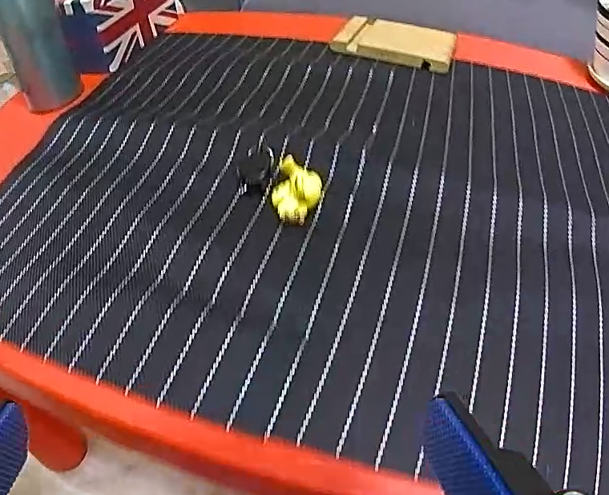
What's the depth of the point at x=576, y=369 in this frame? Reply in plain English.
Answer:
Maybe 0.248 m.
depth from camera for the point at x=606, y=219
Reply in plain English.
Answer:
0.323 m or so.
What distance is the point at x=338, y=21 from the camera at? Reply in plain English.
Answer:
Roughly 0.568 m from the viewpoint.
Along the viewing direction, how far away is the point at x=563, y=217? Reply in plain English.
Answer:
Somewhere near 0.326 m.
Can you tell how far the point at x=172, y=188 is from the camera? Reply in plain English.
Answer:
Estimated at 0.358 m.
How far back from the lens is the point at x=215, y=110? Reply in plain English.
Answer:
Somewhere near 0.429 m.
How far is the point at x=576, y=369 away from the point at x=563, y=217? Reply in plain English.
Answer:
0.123 m or so.
